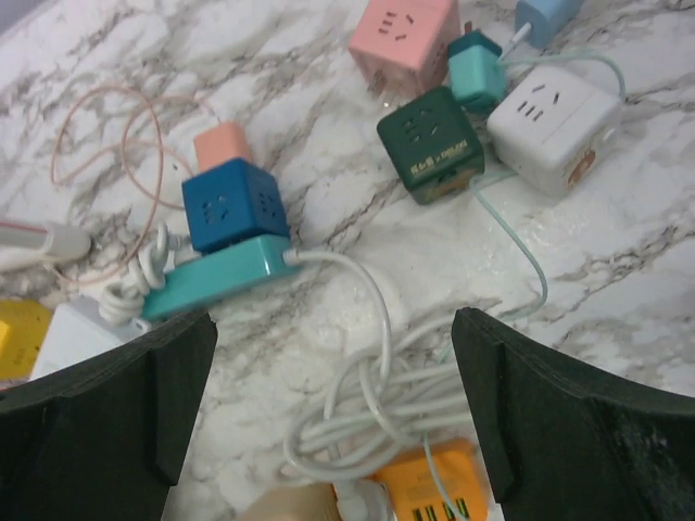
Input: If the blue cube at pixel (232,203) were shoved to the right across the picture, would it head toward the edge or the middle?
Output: the middle
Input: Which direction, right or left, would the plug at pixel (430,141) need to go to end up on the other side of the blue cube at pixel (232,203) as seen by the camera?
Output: left
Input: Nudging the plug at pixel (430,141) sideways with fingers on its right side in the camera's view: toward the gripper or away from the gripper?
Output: toward the gripper
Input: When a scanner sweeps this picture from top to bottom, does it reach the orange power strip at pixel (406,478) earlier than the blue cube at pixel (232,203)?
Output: no
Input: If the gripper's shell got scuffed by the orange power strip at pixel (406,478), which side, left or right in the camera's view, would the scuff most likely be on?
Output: right
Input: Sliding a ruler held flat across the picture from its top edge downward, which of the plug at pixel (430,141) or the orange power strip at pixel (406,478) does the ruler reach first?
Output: the plug
